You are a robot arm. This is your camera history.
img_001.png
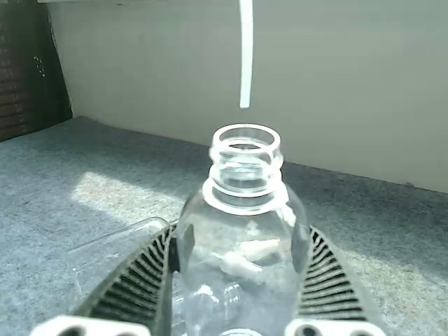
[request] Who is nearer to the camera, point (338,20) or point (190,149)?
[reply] point (338,20)
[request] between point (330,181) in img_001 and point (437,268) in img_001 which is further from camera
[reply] point (330,181) in img_001
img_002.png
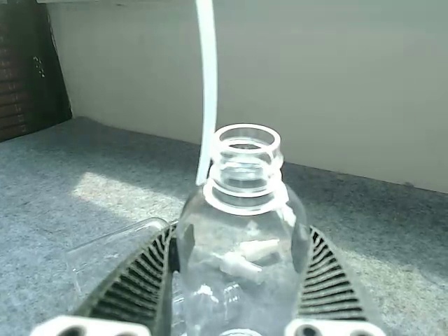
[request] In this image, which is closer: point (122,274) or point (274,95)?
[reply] point (122,274)
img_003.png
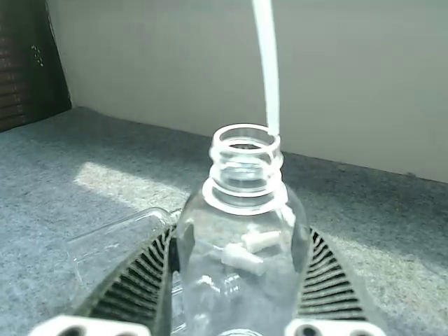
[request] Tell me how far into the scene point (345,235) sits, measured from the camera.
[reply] about 331 mm
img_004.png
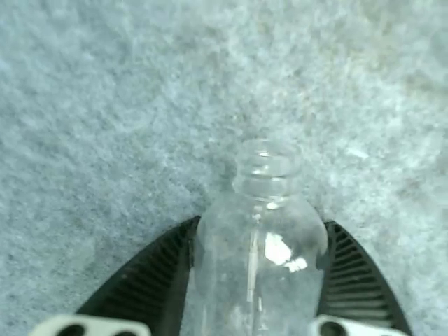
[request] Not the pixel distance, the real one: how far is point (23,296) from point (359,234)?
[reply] about 140 mm
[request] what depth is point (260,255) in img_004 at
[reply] about 105 mm
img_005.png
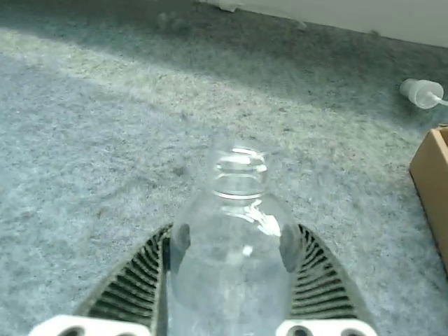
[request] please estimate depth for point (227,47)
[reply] about 366 mm
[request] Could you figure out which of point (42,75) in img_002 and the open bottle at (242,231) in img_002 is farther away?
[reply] point (42,75) in img_002
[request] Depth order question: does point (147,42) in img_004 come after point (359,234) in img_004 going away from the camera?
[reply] no
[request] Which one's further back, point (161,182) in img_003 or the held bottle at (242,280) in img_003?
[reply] point (161,182) in img_003
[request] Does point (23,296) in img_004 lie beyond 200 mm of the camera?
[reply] no
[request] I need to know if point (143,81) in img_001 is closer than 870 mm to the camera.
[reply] yes
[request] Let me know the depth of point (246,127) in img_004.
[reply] about 108 mm
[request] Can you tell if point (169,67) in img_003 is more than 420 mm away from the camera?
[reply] yes
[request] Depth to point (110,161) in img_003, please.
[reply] about 496 mm
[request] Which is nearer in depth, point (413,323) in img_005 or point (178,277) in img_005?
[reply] point (178,277) in img_005
